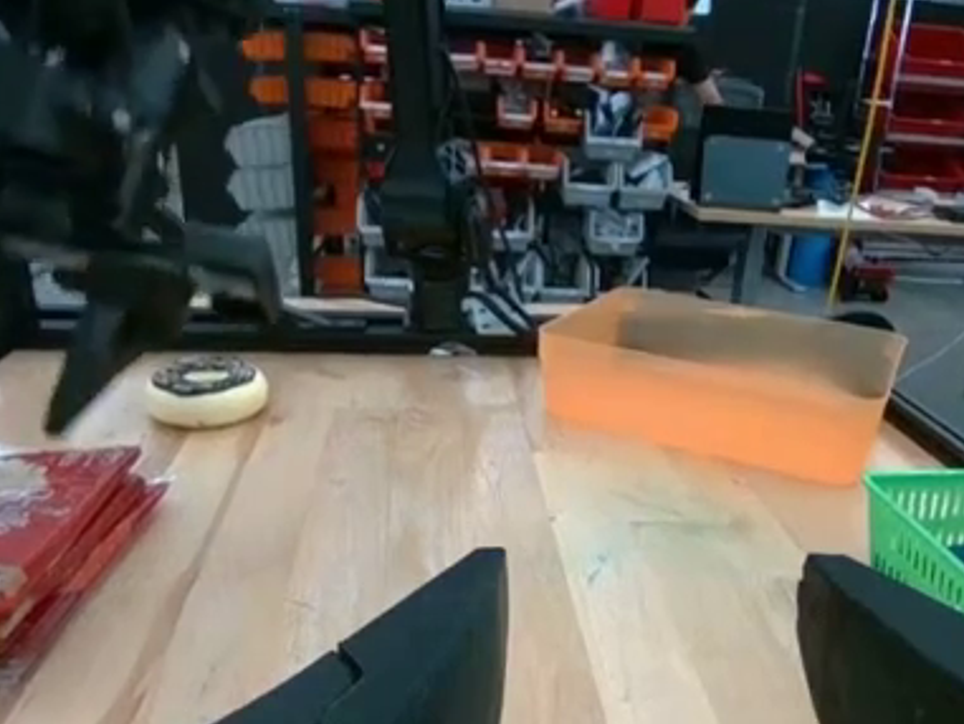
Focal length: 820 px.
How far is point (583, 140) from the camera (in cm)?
232.7
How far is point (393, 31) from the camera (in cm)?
63.2
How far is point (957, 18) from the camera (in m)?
3.812
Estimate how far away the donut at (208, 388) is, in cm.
55.6
